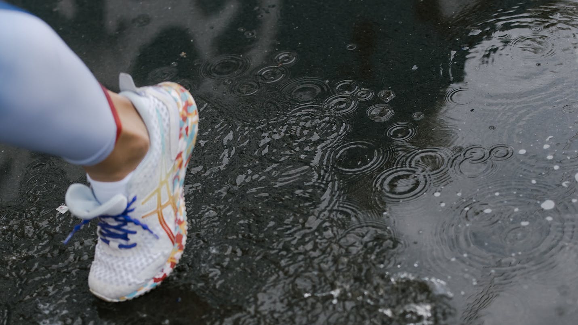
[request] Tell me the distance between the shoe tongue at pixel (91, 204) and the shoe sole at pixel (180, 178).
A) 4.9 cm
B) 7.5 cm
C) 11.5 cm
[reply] C
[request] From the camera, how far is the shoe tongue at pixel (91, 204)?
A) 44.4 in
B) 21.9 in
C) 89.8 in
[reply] A
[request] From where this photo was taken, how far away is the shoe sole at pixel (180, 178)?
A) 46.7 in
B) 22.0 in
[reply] A
